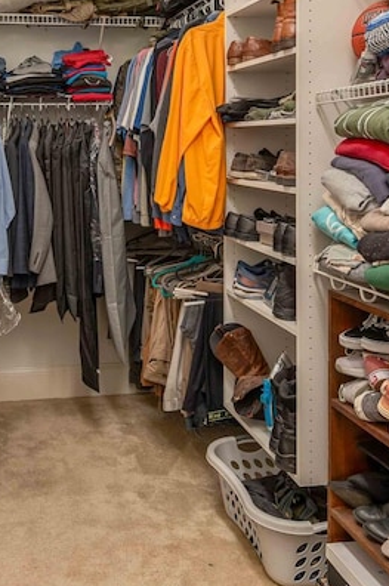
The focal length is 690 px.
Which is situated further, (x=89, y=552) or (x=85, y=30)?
(x=85, y=30)

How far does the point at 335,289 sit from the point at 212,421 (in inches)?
40.4

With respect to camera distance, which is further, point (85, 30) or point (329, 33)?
point (85, 30)

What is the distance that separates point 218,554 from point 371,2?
1.79m

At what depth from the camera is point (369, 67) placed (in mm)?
1868

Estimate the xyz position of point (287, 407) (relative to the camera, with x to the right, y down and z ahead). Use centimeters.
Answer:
(26, 31, 221)

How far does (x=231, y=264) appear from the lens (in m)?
2.62

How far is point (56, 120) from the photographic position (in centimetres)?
341

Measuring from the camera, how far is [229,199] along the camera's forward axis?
2.58 meters

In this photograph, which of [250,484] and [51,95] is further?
[51,95]

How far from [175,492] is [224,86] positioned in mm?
1544

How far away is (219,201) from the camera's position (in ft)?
8.31

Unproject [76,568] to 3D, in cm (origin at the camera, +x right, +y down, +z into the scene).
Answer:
(-39, 84, 238)

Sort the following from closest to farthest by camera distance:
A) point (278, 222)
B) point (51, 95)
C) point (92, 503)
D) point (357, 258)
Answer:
point (357, 258), point (278, 222), point (92, 503), point (51, 95)

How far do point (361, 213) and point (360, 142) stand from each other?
0.18 meters

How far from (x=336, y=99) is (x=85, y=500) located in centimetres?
175

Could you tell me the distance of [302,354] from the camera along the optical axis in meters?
2.14

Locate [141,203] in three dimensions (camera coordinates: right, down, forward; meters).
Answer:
(-0.24, -0.40, 3.05)

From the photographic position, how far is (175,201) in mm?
2668

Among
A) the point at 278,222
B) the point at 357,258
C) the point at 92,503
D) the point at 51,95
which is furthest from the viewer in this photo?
the point at 51,95

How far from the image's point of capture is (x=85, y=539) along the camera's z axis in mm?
2547

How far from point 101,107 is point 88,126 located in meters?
0.28

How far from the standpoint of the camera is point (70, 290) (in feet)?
10.5
